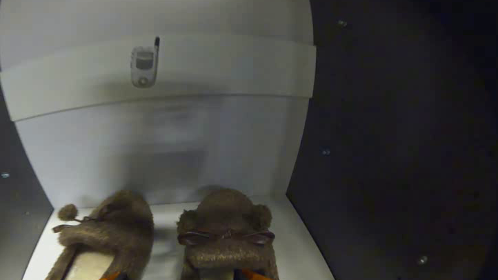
the shoe cabinet at (x=155, y=152)/the spot at (x=346, y=99) farther from lens:
The shoe cabinet at (x=155, y=152).
more distant of the spot at (x=62, y=72) / the spot at (x=277, y=109):
The spot at (x=277, y=109).
distance camera to the spot at (x=178, y=247):
0.203 metres.
measured depth of the spot at (x=319, y=53):
0.214 metres.
